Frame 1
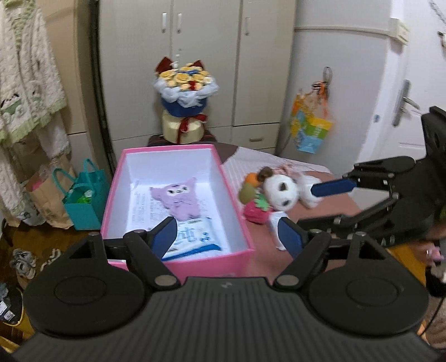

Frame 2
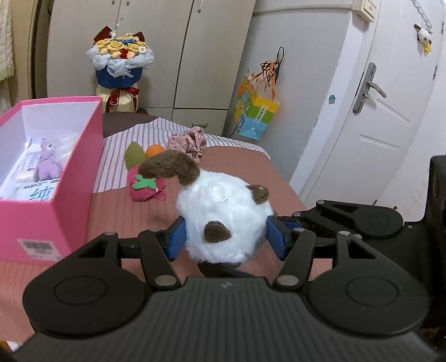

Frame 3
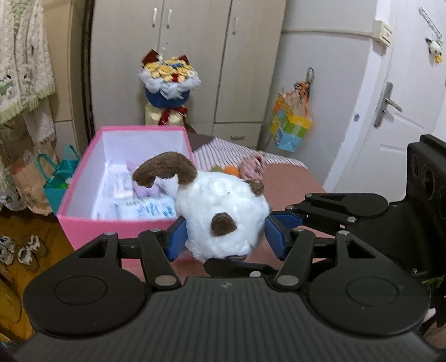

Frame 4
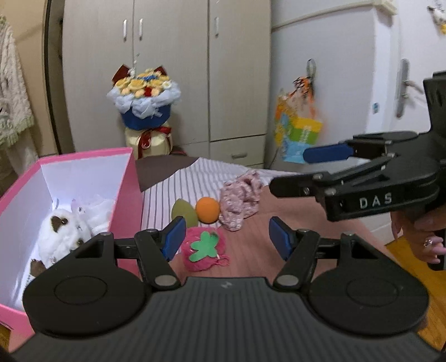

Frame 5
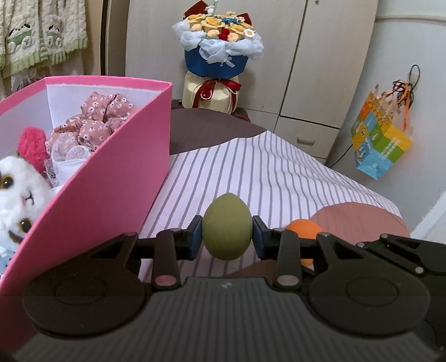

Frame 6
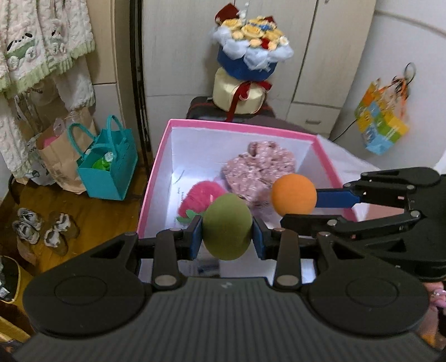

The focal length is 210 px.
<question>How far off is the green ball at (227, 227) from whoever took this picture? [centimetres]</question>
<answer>12.7 centimeters</answer>
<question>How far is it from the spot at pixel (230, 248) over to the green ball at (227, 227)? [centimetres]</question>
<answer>1.5 centimeters</answer>
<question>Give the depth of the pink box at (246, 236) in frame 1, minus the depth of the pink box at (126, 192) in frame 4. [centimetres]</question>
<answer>3.7 centimeters</answer>
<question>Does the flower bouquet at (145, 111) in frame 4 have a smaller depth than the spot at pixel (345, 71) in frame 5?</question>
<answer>Yes</answer>
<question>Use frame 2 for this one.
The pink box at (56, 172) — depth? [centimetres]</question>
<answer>25.5 centimeters</answer>
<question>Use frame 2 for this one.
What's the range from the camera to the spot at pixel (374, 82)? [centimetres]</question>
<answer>61.4 centimeters</answer>
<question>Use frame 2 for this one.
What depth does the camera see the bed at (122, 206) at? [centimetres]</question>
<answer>28.0 centimeters</answer>
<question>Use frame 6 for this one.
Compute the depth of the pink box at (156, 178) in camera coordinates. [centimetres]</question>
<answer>19.7 centimeters</answer>
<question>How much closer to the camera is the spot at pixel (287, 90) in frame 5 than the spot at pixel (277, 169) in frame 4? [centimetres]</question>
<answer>37.9 centimeters</answer>
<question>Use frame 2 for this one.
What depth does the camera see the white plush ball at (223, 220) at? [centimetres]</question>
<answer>13.8 centimeters</answer>
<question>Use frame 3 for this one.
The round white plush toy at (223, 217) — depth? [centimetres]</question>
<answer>12.6 centimeters</answer>
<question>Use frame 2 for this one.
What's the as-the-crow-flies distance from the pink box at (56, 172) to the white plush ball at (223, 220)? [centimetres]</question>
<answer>29.7 centimeters</answer>
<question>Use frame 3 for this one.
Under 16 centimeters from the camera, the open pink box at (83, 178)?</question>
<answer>No</answer>
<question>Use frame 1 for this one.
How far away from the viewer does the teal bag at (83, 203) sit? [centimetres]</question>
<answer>78.8 centimeters</answer>
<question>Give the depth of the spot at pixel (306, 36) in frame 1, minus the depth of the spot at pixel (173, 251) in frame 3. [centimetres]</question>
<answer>83.5 centimeters</answer>
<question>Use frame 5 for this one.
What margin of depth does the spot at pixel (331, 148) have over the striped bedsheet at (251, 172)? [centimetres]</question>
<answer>74.1 centimeters</answer>
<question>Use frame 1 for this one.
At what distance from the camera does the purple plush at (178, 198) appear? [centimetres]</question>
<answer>42.1 centimeters</answer>
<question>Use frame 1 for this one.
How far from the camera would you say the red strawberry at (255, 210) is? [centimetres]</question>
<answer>41.8 centimeters</answer>
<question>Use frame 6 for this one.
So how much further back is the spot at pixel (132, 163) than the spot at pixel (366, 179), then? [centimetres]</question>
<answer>76.1 centimeters</answer>
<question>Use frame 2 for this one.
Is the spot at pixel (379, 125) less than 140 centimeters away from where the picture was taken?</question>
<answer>Yes</answer>
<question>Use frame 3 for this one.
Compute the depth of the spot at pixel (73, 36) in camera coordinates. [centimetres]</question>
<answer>72.7 centimeters</answer>
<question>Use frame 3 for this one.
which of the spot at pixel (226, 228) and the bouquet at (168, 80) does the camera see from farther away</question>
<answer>The bouquet at (168, 80)</answer>
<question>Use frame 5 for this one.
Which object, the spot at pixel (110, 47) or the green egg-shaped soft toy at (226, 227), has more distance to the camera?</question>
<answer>The spot at pixel (110, 47)</answer>
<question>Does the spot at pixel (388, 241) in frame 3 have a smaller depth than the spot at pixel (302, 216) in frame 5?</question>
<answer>Yes</answer>
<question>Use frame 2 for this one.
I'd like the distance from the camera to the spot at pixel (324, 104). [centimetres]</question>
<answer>62.7 centimeters</answer>
